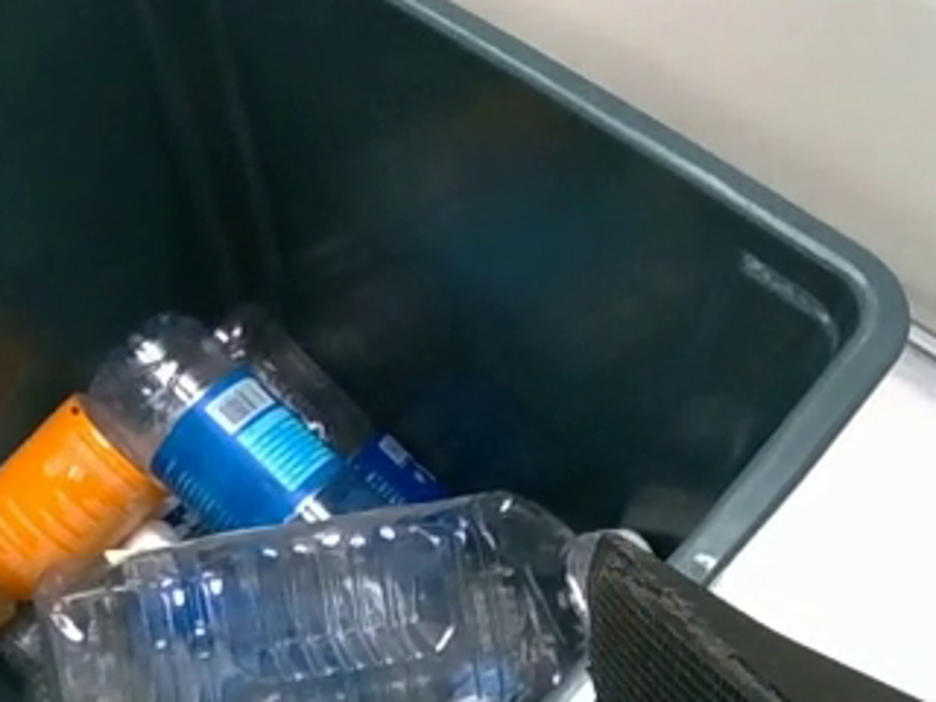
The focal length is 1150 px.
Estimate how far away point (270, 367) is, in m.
0.56
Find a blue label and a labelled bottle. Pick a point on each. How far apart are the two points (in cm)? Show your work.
Blue label: at (238, 457), depth ≈ 48.1 cm
Labelled bottle: at (291, 644), depth ≈ 37.9 cm
Offset across the image ≈ 6.4 cm
Depth offset = 48.1 − 37.9 = 10.2 cm
Straight-line distance = √(offset across the image² + depth offset²) = √(6.4² + 10.2²) = 12.0 cm
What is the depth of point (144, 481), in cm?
50.8
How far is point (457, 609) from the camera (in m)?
0.39
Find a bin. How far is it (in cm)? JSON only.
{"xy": [147, 97], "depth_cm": 46.7}
